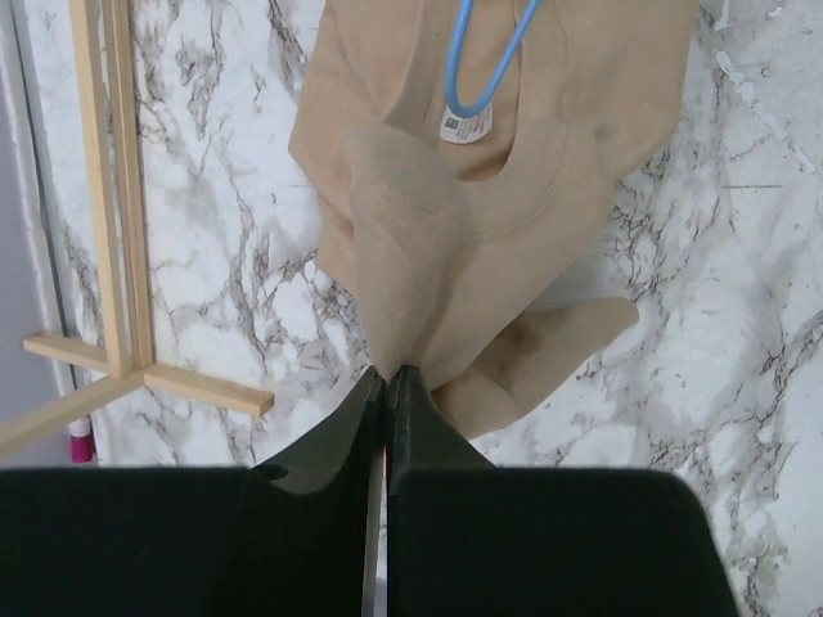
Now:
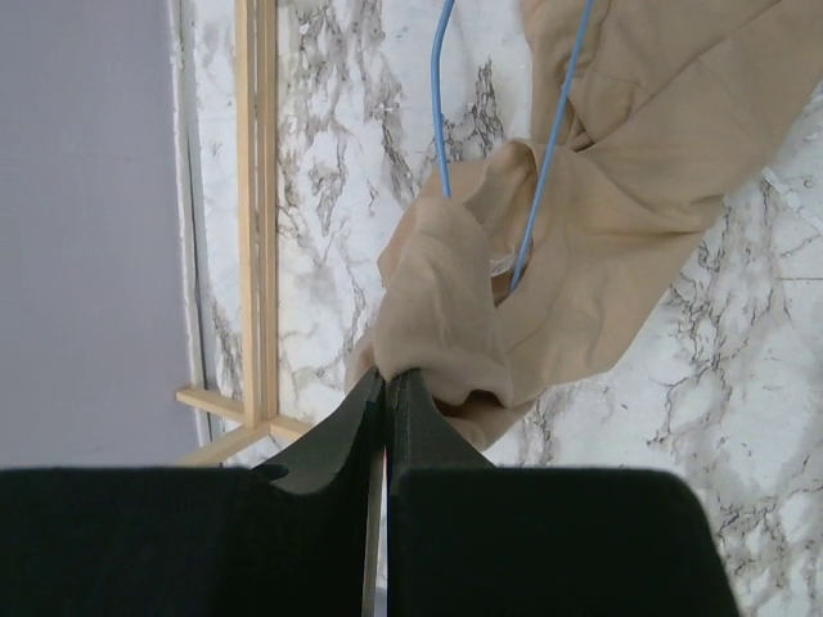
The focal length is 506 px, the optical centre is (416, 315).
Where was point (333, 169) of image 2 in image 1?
[207, 50]
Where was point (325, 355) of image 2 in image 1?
[209, 289]
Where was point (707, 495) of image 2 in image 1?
[638, 432]
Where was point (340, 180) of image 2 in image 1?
[216, 66]
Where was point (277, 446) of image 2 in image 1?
[157, 401]
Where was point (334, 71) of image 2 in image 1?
out of view
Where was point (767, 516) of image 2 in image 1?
[696, 450]
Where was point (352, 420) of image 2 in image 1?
on the gripper
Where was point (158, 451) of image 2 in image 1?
[2, 413]
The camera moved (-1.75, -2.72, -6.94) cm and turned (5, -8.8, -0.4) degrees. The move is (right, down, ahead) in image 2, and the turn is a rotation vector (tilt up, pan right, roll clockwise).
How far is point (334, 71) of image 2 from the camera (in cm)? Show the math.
In image 1: out of view, so can't triangulate
Depth by eye ≈ 46.5 cm
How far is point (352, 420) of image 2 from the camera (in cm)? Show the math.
In image 1: it moves with the camera, so can't triangulate
Depth by eye ≈ 9.9 cm
